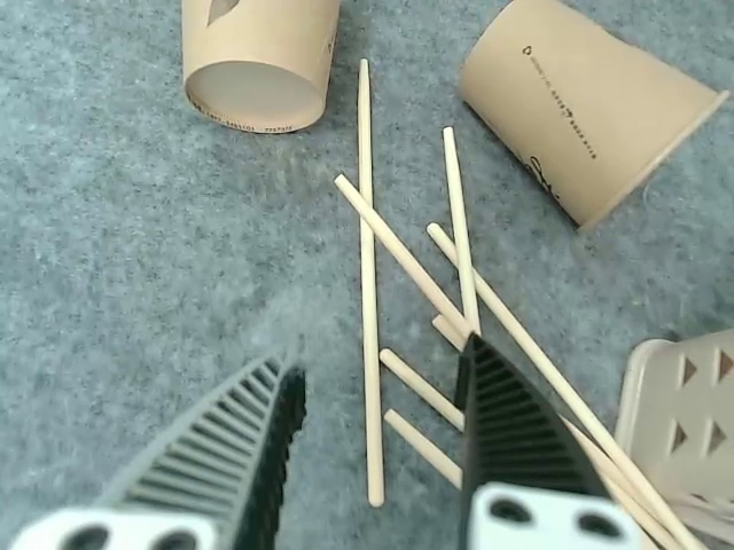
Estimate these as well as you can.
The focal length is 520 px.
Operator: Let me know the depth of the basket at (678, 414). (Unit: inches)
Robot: 7.2 inches
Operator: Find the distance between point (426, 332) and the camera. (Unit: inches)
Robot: 8.0 inches
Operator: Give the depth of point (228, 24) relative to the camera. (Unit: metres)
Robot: 0.176 metres
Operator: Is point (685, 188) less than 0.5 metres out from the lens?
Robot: yes
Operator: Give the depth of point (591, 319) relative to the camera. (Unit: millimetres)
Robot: 218 millimetres
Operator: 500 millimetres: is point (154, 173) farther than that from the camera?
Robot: no
